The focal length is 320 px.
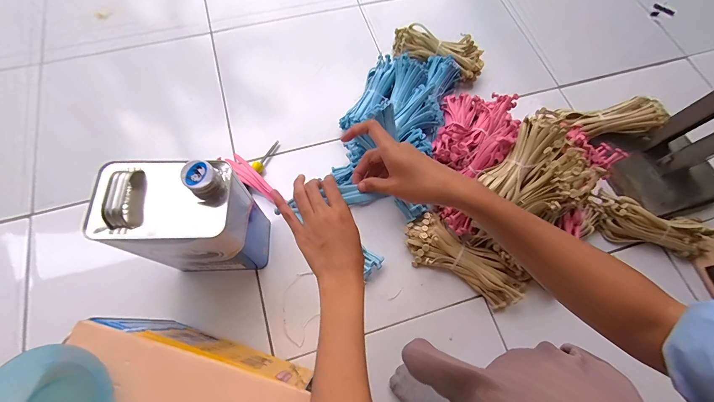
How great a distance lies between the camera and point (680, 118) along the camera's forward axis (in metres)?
0.606

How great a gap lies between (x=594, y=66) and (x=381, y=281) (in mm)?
1126

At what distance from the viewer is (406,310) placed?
58.9cm

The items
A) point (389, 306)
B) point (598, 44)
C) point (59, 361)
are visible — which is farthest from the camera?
point (598, 44)

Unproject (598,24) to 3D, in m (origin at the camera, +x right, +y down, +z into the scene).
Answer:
(0.731, -0.535, 0.975)

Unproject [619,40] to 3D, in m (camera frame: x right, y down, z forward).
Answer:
(0.802, -0.492, 0.986)

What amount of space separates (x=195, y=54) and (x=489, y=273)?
2.855 ft

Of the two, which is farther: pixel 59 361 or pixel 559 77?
pixel 559 77

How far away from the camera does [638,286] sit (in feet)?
0.904

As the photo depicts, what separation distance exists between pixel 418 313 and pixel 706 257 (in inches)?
22.01

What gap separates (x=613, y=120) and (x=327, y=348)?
721 mm

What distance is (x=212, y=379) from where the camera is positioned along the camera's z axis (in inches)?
13.18

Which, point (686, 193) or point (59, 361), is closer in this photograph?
point (59, 361)

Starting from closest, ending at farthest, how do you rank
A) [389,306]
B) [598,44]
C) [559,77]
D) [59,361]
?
[59,361] → [389,306] → [598,44] → [559,77]

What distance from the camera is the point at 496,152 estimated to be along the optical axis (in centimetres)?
54.6

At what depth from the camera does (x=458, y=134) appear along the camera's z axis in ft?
1.975

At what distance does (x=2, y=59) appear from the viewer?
2.358 ft

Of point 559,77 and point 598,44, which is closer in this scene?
point 598,44

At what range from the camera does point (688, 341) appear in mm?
228

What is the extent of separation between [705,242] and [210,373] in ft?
2.809

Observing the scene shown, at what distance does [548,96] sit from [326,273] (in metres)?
0.750

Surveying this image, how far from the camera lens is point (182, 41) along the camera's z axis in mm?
812

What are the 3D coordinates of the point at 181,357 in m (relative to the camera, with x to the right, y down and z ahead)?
(-0.181, 0.161, 0.332)
